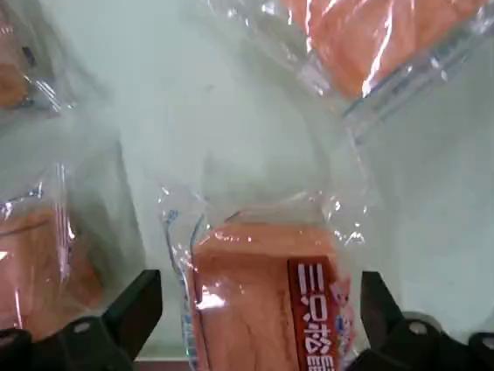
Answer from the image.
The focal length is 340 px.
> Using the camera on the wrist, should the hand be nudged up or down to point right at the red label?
down
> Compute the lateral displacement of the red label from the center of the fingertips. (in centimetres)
2.4 cm to the right
